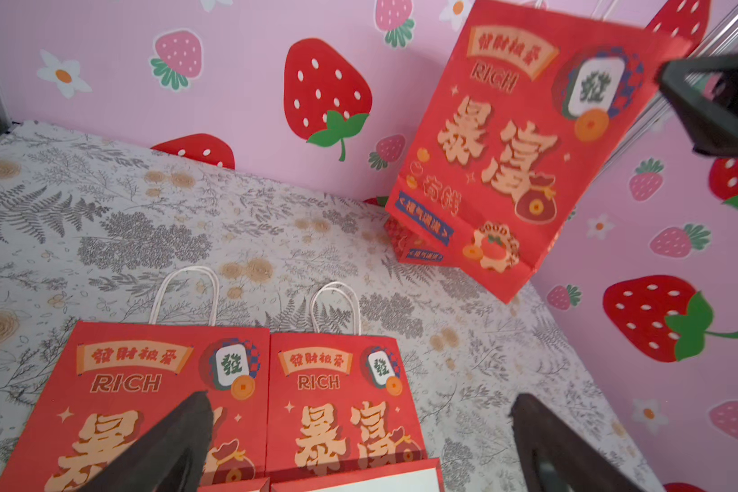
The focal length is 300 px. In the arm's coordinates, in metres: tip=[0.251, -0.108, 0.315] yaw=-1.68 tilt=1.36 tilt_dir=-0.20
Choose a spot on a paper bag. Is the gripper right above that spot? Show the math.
Paper bag: at (510, 140)
Going straight down, the gripper lands: below the picture
Error right in the picture ≈ 0.155 m
Error up in the picture ≈ 0.271 m
Picture right, in the arm's axes = (cos(yaw), sin(yaw)) = (cos(-1.68), sin(-1.68)) = (-0.109, -0.994)
Picture up, in the arm's axes = (-sin(yaw), cos(yaw)) = (0.994, -0.109)
Move = error right · picture right + error up · picture up = 0.155 · (-0.109, -0.994) + 0.271 · (0.994, -0.109) = (0.252, -0.184) m
Goal = tip + move = (0.251, -0.108) + (0.252, -0.184) = (0.503, -0.292) m
Length of the move = √(0.252² + (-0.184)²) = 0.312 m
Lined up (within 0.02 m)? 0.312 ≥ 0.02, so no
